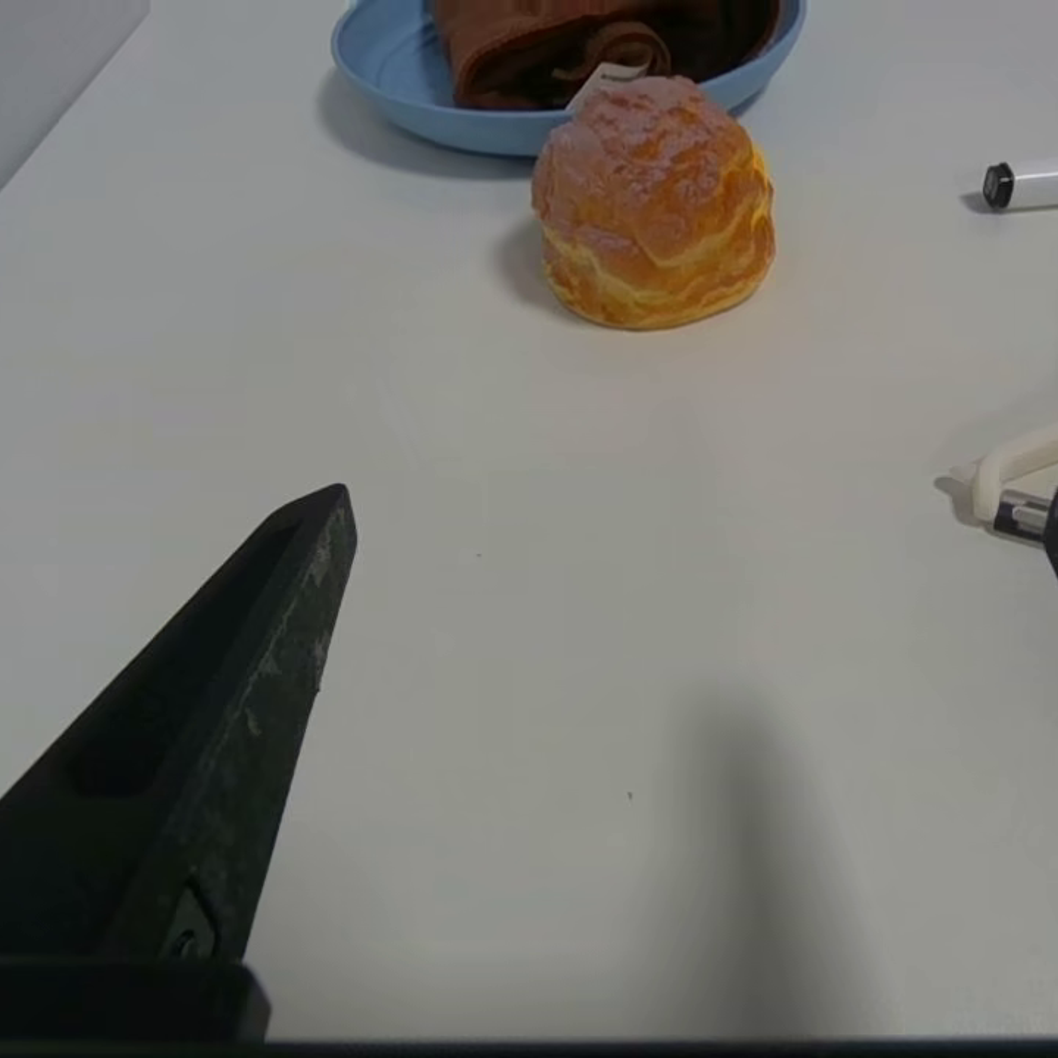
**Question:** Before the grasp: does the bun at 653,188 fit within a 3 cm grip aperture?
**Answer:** No

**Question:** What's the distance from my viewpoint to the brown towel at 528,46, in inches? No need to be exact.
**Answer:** 13 in

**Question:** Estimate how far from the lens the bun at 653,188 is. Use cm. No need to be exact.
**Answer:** 26 cm

